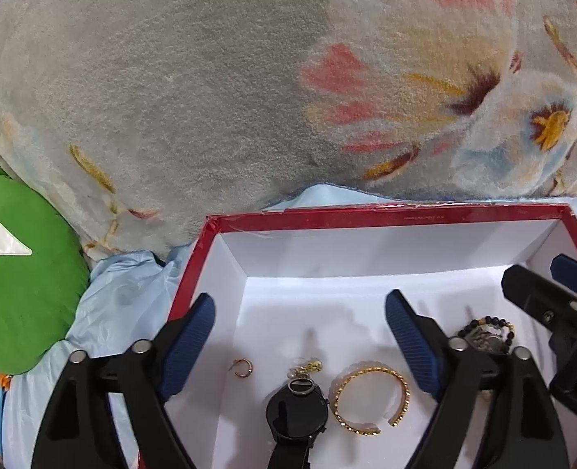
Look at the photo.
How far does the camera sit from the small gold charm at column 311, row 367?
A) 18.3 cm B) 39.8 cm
A) 18.3 cm
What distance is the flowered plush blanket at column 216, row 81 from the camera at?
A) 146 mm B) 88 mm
A) 146 mm
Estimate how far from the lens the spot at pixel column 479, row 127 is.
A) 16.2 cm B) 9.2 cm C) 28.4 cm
A) 16.2 cm
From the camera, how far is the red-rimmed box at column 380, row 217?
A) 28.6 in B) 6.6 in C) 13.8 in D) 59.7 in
B) 6.6 in
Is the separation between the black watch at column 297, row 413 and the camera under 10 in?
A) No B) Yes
B) Yes
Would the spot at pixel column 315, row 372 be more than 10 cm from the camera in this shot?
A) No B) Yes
B) Yes
